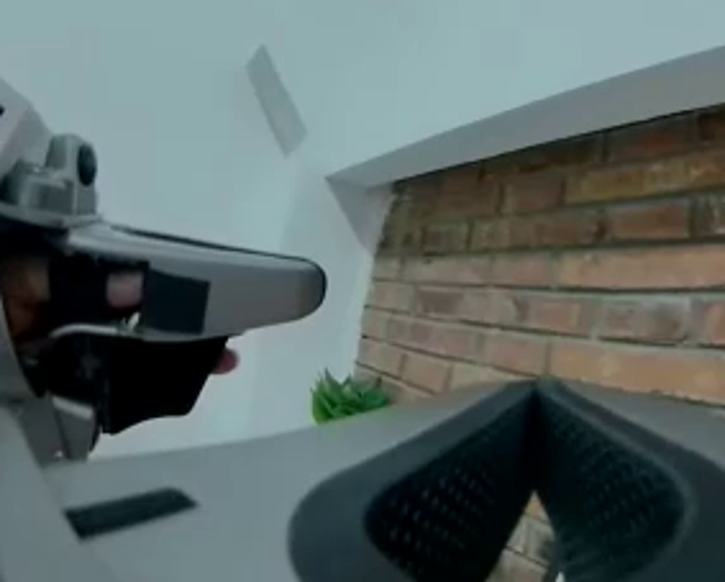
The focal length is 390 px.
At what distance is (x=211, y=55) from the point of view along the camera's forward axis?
2.715ft

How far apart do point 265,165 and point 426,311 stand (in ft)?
1.646

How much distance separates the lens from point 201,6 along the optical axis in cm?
80.0

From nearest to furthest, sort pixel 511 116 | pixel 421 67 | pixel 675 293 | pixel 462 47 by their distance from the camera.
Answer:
pixel 675 293 < pixel 511 116 < pixel 462 47 < pixel 421 67

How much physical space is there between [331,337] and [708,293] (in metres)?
0.699

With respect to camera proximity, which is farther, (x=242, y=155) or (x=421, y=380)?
(x=242, y=155)

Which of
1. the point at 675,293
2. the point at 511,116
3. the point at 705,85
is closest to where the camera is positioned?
the point at 705,85

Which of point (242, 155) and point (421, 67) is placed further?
point (242, 155)

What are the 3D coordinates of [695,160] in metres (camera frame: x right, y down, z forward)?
(0.359, -0.132, 0.300)

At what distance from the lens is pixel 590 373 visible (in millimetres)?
401

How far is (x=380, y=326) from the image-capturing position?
32.01 inches

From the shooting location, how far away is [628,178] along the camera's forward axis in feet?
1.236

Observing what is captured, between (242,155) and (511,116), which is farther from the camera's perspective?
(242,155)

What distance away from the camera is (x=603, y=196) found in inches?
16.12

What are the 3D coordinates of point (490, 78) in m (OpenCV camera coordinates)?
(0.145, -0.265, 0.417)

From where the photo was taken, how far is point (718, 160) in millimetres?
275

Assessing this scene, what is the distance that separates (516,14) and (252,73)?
66.5 centimetres

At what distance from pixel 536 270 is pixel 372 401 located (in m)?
0.383

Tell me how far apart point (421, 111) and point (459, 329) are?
0.343m

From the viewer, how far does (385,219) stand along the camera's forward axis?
0.878 meters

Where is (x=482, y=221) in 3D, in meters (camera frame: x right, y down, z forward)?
(0.189, -0.109, 0.602)

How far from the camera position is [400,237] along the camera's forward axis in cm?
80.8
